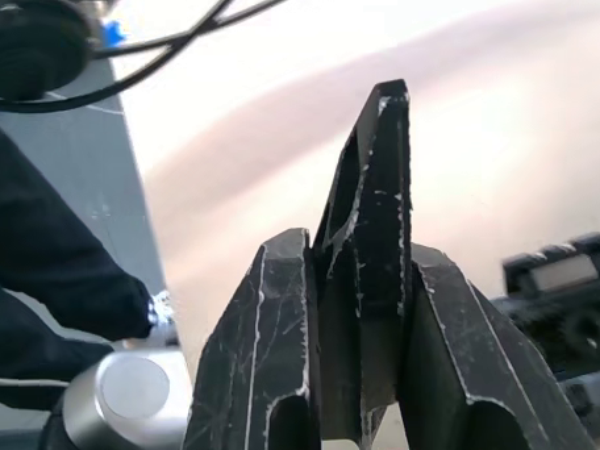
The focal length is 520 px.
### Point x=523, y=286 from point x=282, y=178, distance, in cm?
17.7 cm

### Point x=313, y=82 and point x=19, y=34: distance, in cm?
18.8 cm

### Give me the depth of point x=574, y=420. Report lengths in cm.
5.9 cm

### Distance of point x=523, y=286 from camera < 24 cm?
yes

